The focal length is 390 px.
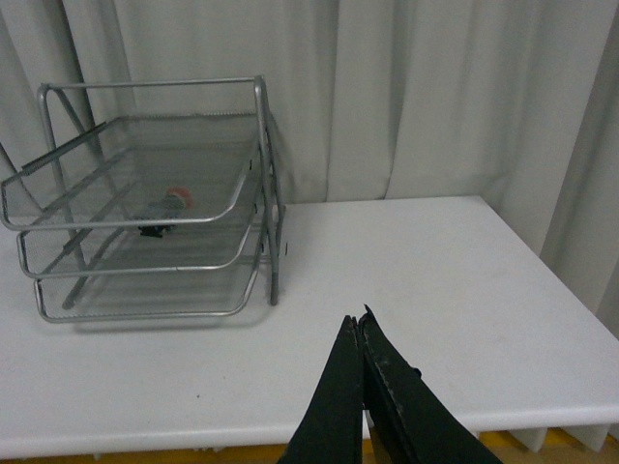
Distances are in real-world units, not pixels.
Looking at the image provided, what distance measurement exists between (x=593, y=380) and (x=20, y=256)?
62.6 cm

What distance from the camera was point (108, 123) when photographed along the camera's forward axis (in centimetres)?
63.0

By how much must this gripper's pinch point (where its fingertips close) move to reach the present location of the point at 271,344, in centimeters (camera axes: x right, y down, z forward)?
(-5.3, 10.3, 34.7)

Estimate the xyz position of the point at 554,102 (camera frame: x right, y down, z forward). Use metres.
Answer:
(0.389, -0.213, 0.606)

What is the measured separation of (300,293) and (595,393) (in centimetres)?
34.0

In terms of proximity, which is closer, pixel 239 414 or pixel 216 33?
pixel 239 414

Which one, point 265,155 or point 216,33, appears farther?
point 216,33

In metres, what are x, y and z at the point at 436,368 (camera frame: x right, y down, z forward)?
(0.137, 0.142, 0.413)

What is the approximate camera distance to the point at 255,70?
604 millimetres

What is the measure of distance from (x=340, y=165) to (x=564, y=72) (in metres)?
0.373

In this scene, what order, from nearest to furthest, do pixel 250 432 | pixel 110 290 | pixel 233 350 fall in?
pixel 250 432
pixel 233 350
pixel 110 290

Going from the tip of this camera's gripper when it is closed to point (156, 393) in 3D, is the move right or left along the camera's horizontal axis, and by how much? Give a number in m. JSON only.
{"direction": "left", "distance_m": 0.166}

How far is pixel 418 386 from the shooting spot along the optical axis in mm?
72

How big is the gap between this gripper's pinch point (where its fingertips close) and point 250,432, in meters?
0.310

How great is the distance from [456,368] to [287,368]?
18.1 cm

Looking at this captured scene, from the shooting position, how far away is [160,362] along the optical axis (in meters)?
0.429

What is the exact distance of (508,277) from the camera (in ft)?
1.779

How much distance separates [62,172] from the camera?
0.515 m

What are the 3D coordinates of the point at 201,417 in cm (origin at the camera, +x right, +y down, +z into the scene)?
(-10.5, 17.5, 37.2)

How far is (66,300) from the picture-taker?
514 mm

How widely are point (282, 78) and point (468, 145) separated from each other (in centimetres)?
34.1

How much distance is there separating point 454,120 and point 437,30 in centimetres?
14.9

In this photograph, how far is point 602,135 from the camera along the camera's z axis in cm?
66.1

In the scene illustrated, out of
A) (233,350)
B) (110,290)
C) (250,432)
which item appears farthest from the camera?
(110,290)

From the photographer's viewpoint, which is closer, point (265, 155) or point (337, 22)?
point (265, 155)

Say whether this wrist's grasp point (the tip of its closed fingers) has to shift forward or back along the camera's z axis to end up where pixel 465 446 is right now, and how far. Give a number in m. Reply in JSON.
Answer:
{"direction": "back", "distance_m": 0.041}

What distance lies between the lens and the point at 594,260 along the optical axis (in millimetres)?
708
